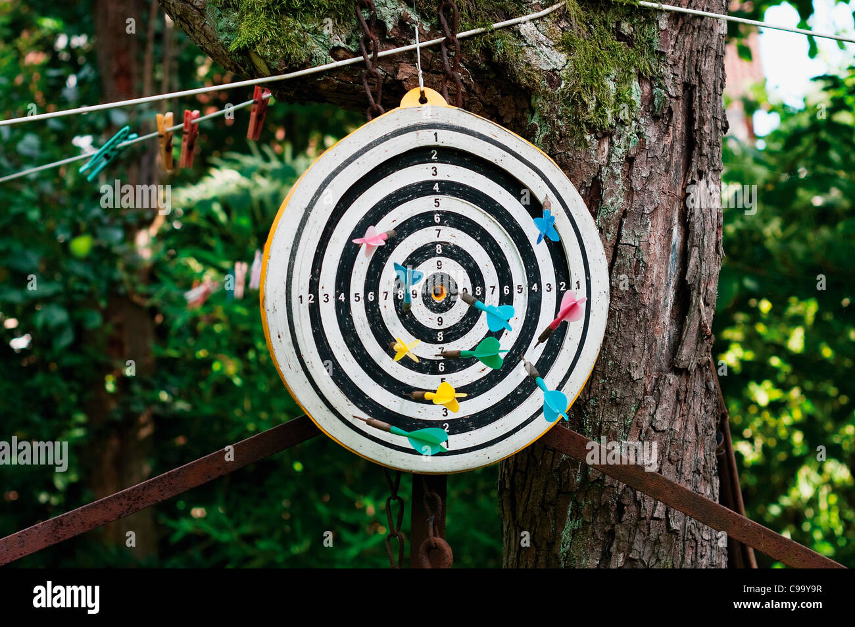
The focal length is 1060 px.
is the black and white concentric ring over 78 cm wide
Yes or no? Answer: no
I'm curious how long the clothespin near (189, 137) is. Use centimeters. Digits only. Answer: 7
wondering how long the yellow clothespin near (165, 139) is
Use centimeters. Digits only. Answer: 7
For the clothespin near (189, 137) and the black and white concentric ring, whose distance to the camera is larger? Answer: clothespin
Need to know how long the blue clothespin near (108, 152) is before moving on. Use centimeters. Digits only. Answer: 8
